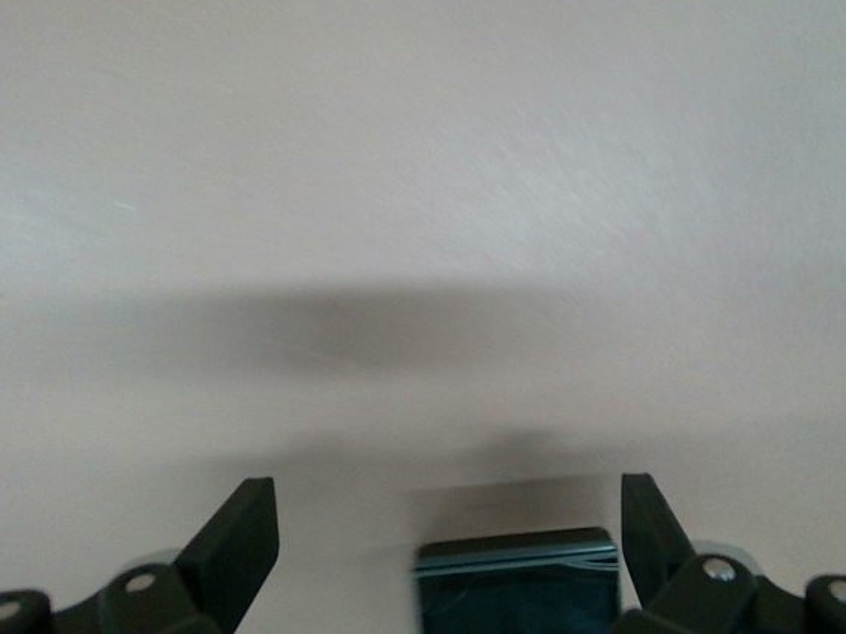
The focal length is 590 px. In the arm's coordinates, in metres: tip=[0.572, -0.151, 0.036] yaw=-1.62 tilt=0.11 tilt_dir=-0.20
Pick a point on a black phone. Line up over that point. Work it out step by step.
Black phone: pixel (518, 583)
Where the gripper would land: (453, 446)
Gap right in the picture ≈ 0.021 m
Gap up in the picture ≈ -0.041 m
Picture right, in the arm's axes = (cos(yaw), sin(yaw)) = (cos(-1.62), sin(-1.62)) = (-0.049, -0.999)
Picture up, in the arm's axes = (-sin(yaw), cos(yaw)) = (0.999, -0.049)
Move = gap right × picture right + gap up × picture up = 0.021 × (-0.049, -0.999) + (-0.041) × (0.999, -0.049) = (-0.042, -0.019) m
Goal = tip + move = (0.572, -0.151) + (-0.042, -0.019) = (0.530, -0.170) m
Length of the move = √((-0.042)² + (-0.019)²) = 0.046 m
Lined up already (within 0.02 m)? 0.046 ≥ 0.02, so no
